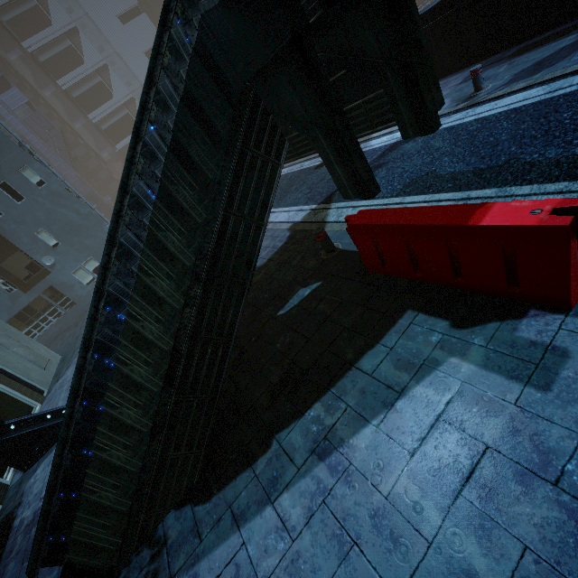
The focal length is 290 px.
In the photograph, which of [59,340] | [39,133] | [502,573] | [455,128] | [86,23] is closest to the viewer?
[502,573]

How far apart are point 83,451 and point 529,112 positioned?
8.65 m

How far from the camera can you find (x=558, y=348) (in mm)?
2473

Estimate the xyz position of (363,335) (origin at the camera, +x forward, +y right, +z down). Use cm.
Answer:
(382, 98, 61)

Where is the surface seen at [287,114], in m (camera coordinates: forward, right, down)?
(3.08, -0.01, -1.86)

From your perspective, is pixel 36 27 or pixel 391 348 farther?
pixel 36 27

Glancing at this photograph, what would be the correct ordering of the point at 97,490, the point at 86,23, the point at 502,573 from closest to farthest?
1. the point at 502,573
2. the point at 97,490
3. the point at 86,23

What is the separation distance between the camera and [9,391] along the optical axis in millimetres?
9148

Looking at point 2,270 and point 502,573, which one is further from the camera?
point 2,270

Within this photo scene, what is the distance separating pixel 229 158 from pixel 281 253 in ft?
13.6

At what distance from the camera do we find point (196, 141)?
119 inches

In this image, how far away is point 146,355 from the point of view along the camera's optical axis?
3184 millimetres

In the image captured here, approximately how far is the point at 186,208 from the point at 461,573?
3.73 metres

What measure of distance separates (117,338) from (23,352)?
12.0 meters

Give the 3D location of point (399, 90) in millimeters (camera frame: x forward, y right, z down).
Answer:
(3395, 1299, -2328)

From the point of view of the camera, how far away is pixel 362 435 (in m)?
2.90

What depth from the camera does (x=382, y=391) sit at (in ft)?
10.2

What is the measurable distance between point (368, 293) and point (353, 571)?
10.1ft

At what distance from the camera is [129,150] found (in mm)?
2598

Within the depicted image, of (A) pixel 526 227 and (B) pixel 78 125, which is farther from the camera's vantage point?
(B) pixel 78 125

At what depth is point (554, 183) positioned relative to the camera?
3852 millimetres

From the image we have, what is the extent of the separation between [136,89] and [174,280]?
230ft

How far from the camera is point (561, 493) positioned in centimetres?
190
